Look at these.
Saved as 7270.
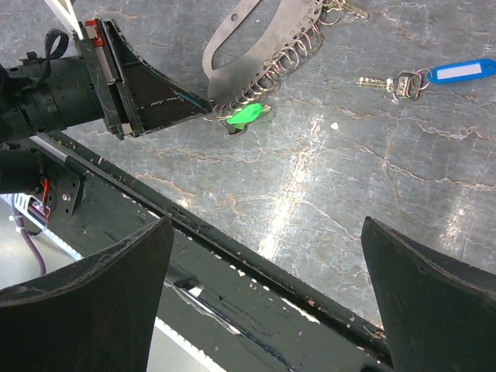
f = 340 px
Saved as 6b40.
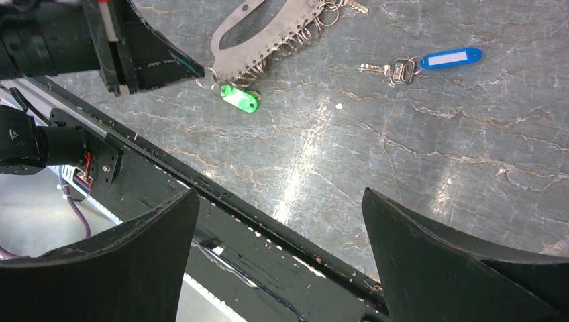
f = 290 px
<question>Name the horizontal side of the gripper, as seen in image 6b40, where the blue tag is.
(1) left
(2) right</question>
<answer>2</answer>
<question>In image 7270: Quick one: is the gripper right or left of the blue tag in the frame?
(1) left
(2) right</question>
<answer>1</answer>
